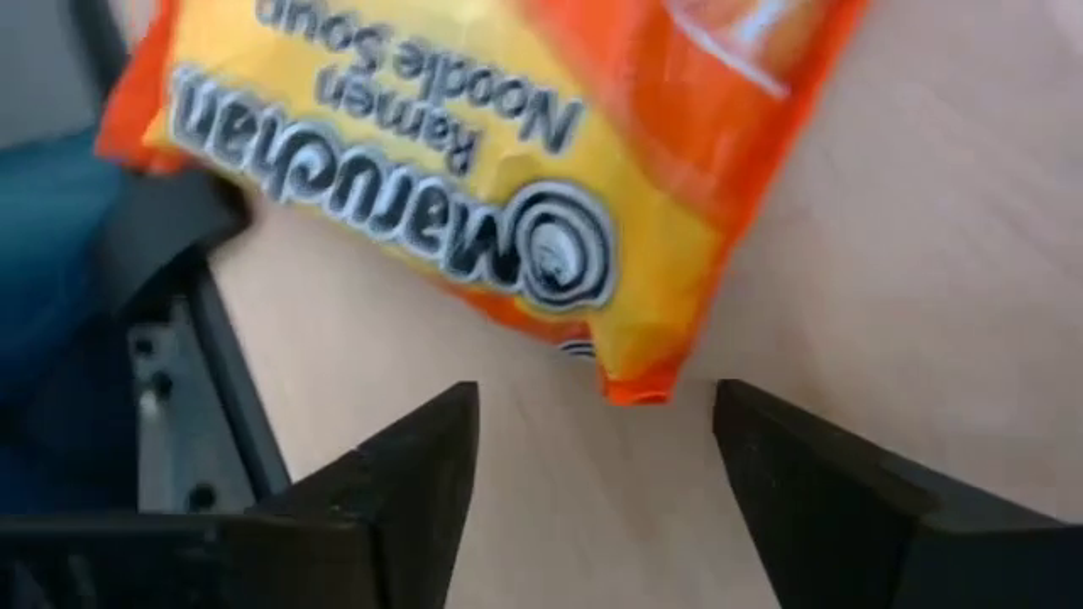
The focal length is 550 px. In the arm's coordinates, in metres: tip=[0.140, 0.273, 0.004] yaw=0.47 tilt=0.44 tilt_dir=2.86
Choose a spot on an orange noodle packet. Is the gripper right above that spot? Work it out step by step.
Orange noodle packet: pixel (544, 141)
Spot straight below the gripper: (612, 385)
Gap right in the image: about -0.004 m
Gap up in the image: about 0.047 m
Image right, in the arm's axes = (cos(yaw), sin(yaw)) = (cos(0.47), sin(0.47)) = (0.892, 0.453)
Image up, in the arm's axes = (-sin(yaw), cos(yaw)) = (-0.453, 0.892)
Move = gap right * image right + gap up * image up = -0.004 * (0.892, 0.453) + 0.047 * (-0.453, 0.892) = (-0.025, 0.040) m
Goal = tip + move = (0.140, 0.273) + (-0.025, 0.040) = (0.115, 0.313) m
Distance to move = sqrt((-0.025)^2 + 0.040^2) = 0.047 m
Lined up (within 0.02 m)? 0.047 >= 0.02, so no
